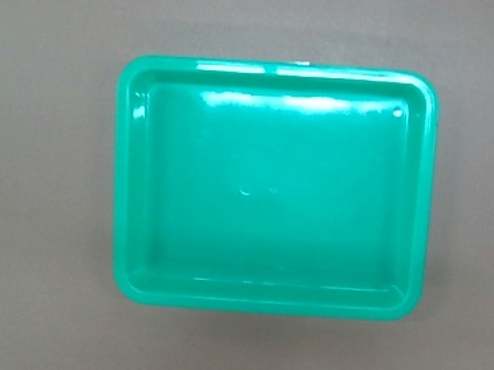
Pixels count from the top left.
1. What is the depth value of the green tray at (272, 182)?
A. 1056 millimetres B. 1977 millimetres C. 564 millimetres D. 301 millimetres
C. 564 millimetres
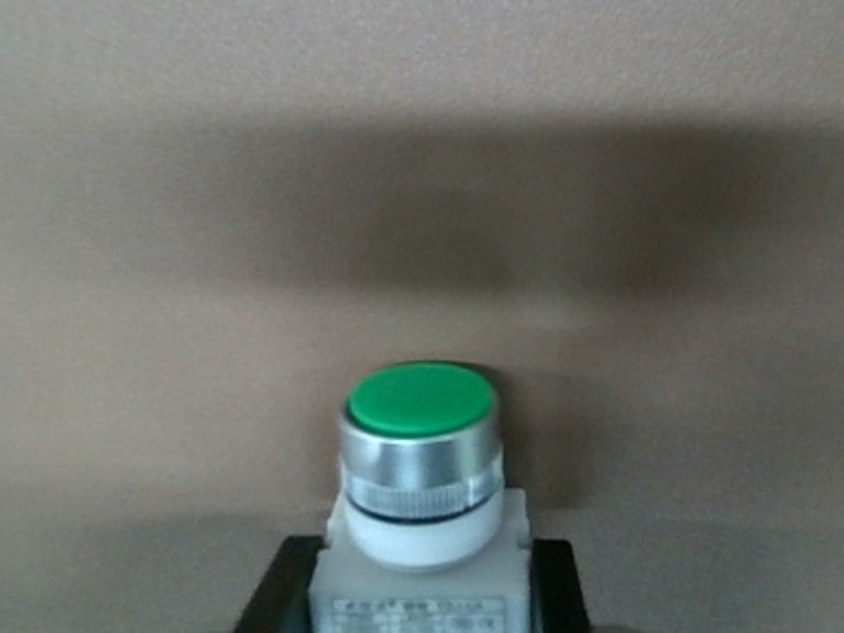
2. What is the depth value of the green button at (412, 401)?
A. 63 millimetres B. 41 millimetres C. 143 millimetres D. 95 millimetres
C. 143 millimetres
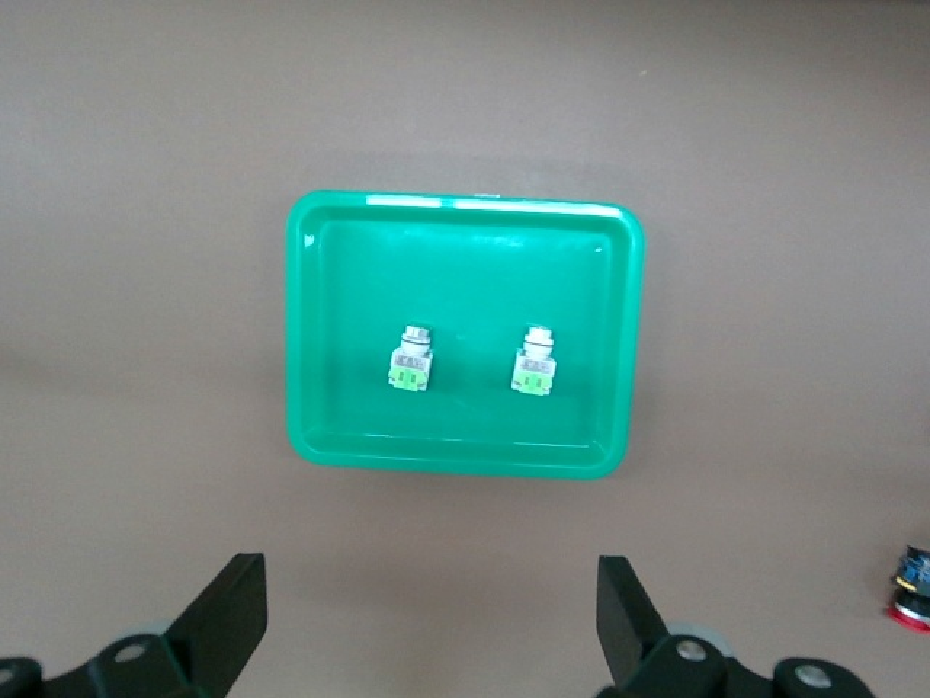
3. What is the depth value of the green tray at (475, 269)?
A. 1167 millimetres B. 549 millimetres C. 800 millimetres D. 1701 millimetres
B. 549 millimetres
